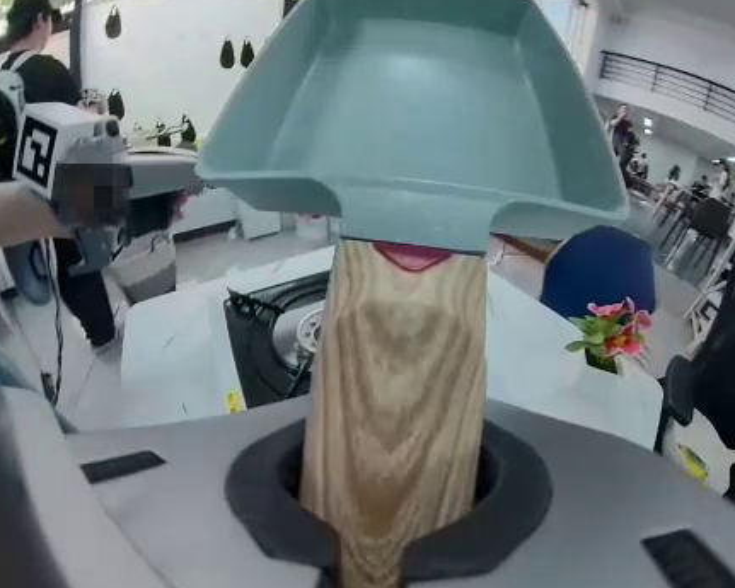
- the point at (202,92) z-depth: 170.5 cm
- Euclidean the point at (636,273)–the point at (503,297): 72.5 cm
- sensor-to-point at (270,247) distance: 212.5 cm
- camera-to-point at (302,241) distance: 219.3 cm
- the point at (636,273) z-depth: 65.5 cm
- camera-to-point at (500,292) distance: 48.4 cm
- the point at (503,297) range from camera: 47.2 cm
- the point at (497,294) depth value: 48.0 cm
